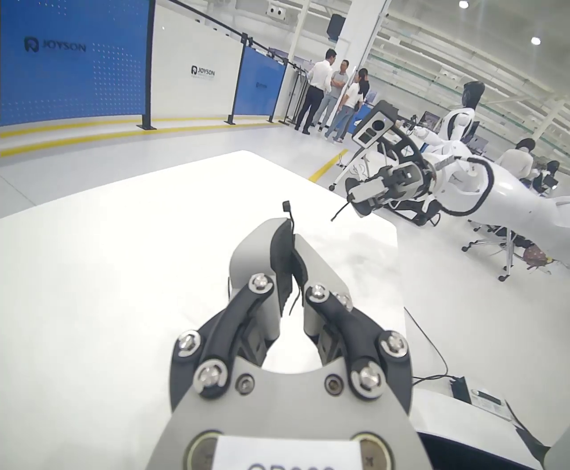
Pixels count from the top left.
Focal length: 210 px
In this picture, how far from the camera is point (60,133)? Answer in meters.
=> Somewhere near 1.502 meters.
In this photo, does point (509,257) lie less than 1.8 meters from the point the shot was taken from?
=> no
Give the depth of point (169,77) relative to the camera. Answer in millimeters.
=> Its depth is about 2075 millimeters.
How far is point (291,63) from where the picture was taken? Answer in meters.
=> Looks like 3.996 meters.
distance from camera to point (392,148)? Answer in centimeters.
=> Approximately 35.4 centimeters.
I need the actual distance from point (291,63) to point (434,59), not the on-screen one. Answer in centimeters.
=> Somewhere around 297.6 centimeters.
